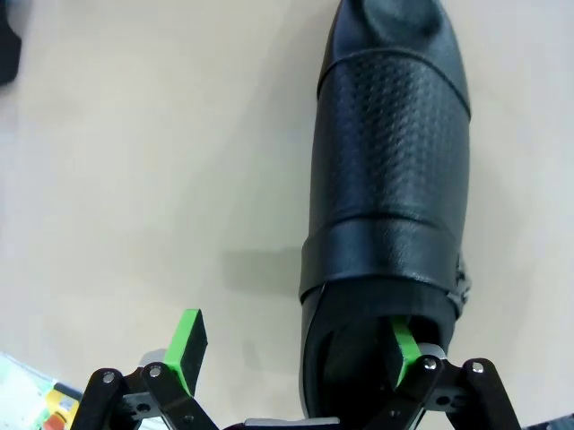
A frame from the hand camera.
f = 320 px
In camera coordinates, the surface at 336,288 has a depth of 11.3cm.
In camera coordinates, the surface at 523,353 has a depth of 21.0cm.
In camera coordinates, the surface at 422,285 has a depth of 10.7cm.
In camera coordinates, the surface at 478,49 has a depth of 15.7cm.
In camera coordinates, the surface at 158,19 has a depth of 17.3cm.
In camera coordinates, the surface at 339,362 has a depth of 12.4cm.
